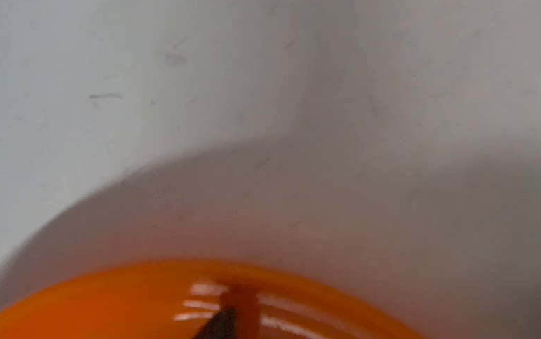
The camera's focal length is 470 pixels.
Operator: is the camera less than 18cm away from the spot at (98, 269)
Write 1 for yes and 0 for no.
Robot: 1
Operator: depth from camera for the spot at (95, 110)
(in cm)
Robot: I'd say 11cm.
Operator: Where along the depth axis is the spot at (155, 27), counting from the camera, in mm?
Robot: Maybe 105mm.
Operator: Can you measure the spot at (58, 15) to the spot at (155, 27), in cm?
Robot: It's about 2cm.
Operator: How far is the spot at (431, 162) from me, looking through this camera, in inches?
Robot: Around 4in.
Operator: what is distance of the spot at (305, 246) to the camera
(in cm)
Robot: I'd say 11cm.
